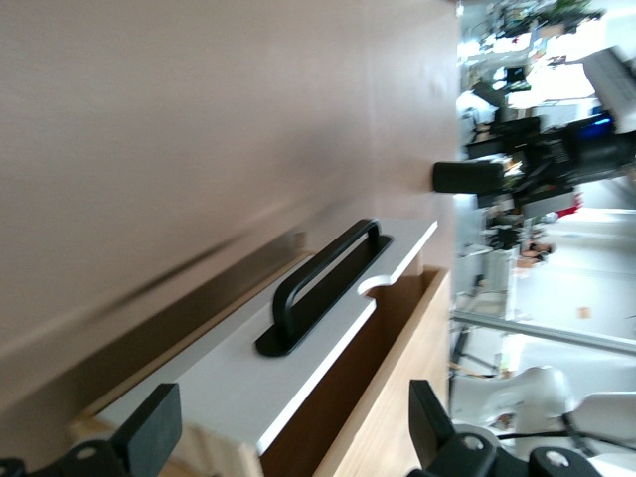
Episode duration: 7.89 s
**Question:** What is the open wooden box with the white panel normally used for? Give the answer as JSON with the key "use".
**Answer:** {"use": "storing things"}

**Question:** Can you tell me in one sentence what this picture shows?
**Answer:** A robot's gripper is close to a small wooden box with a white panel and a black handle, on a smooth brownish surface, with another robot arm and a bright room in the background.

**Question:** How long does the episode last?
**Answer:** The episode lasts 7.89 seconds.

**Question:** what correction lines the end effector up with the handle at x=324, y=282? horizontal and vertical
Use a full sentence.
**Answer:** In the plane at right angles to the fingers, the tool must move to align with the handle at x=324, y=282 by 1.3 centimetres right and 1.4 centimetres up.

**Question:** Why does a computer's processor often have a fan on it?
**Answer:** The fan moves heat away from the processor so that it doesn't overheat.

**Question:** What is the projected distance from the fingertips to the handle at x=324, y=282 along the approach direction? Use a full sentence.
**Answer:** Ignoring sideways offset, the handle at x=324, y=282 is ahead of the fingertips along the gripper's axis by 16.3 centimetres.

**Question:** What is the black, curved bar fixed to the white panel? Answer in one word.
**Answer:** Handle

